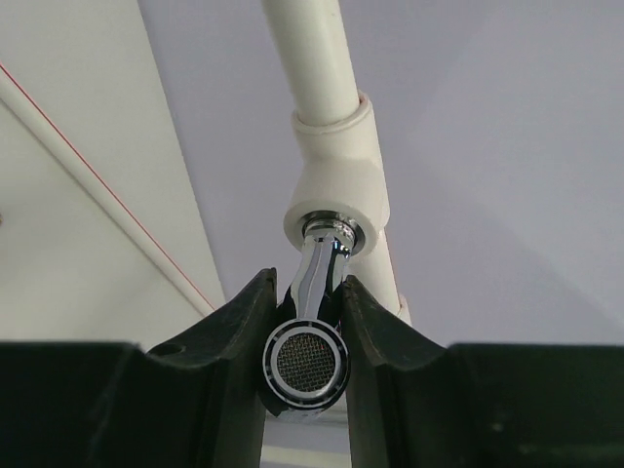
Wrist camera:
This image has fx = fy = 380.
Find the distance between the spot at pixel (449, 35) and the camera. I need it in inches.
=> 20 inches
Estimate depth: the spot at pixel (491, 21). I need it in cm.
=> 50 centimetres
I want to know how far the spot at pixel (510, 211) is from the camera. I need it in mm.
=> 589 millimetres
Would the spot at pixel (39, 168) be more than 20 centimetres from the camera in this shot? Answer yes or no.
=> yes
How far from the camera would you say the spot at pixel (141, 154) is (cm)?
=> 58 centimetres
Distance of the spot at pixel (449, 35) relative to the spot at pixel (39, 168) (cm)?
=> 54 centimetres
